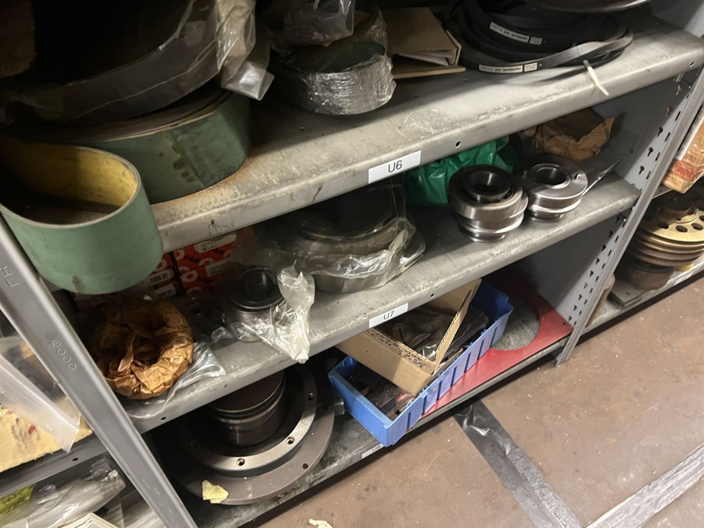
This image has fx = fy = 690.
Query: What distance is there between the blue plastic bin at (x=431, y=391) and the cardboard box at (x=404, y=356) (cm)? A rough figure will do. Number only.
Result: 13
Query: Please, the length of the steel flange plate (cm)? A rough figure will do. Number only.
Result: 26
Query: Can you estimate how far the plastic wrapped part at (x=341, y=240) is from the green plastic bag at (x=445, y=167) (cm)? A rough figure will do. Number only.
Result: 25
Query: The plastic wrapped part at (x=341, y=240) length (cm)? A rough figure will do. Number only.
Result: 26
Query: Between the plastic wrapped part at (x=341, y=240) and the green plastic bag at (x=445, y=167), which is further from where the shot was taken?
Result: green plastic bag
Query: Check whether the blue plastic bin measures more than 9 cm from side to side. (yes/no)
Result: Yes
